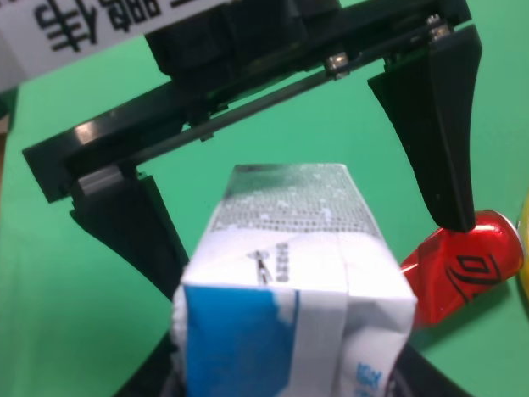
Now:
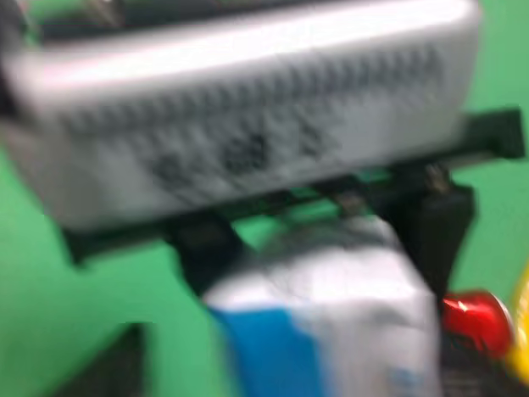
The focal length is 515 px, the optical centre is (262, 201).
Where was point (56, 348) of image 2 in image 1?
[84, 335]
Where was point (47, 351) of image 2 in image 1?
[76, 339]
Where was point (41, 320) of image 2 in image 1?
[67, 311]
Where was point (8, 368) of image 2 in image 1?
[42, 360]
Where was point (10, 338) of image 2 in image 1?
[40, 332]
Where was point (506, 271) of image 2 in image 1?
[510, 191]
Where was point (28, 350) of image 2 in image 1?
[58, 341]
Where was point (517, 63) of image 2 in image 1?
out of view
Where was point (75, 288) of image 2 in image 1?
[92, 278]
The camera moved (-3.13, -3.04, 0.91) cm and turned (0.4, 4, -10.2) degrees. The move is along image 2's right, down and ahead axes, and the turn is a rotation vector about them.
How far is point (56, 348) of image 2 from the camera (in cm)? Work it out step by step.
Same point in image 1: (84, 335)
Lens distortion: small
Without the rotation = (84, 335) rotated by (-0.4, -4, 10.2) degrees = (20, 305)
Shift in y = 305 − 348 = -43 px
Pixels from centre = 305 − 201 = 104 px
Depth = (focal length × move down − pixels from centre × move ahead) / shift = (515 × (-3.04) − 104 × 0.91) / (-43) = (-1565.6 − 94.64) / (-43) = -1660.24 / (-43) = 38.6 cm
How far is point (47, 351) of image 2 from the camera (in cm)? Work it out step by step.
Same point in image 1: (76, 339)
Lens distortion: small
Without the rotation = (76, 339) rotated by (-0.4, -4, 10.2) degrees = (11, 308)
Shift in y = 308 − 351 = -43 px
Pixels from centre = 308 − 201 = 107 px
Depth = (focal length × move down − pixels from centre × move ahead) / shift = (515 × (-3.04) − 107 × 0.91) / (-43) = (-1565.6 − 97.37) / (-43) = -1662.97 / (-43) = 38.7 cm
